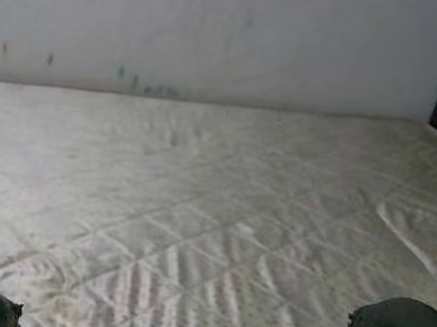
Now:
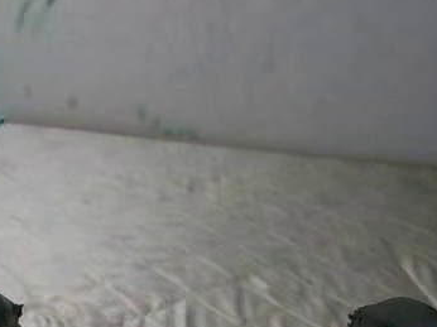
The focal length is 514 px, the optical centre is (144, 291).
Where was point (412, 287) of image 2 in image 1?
[387, 231]
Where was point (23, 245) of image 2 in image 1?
[14, 198]
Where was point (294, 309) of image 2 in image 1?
[279, 252]
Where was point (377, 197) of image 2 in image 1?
[352, 149]
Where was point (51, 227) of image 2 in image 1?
[40, 181]
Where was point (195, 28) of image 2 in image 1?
out of view
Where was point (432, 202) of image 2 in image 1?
[404, 153]
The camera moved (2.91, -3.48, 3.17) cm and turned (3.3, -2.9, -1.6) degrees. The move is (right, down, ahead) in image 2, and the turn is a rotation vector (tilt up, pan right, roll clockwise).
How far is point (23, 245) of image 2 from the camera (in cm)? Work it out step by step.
Same point in image 1: (14, 198)
Lens distortion: small
Without the rotation = (14, 198) rotated by (-3.3, 2.9, 1.6) degrees = (45, 226)
Shift in x = 45 - 23 = 22 px
Pixels from centre = 45 - 144 = -99 px
Depth = (focal length * move right - pixels from centre * move ahead) / shift = (514 * 2.91 - (-99) * 3.17) / 22 = (1495.74 - (-313.83)) / 22 = 1809.57 / 22 = 82.3 cm
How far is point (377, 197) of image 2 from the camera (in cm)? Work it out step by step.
Same point in image 1: (352, 149)
Lens distortion: small
Without the rotation = (352, 149) rotated by (-3.3, 2.9, 1.6) degrees = (383, 184)
Shift in y = 184 - 197 = -13 px
Pixels from centre = 184 - 291 = -107 px
Depth = (focal length * move down - pixels from centre * move ahead) / shift = (514 * (-3.48) - (-107) * 3.17) / (-13) = (-1788.72 - (-339.19)) / (-13) = -1449.53 / (-13) = 111.5 cm
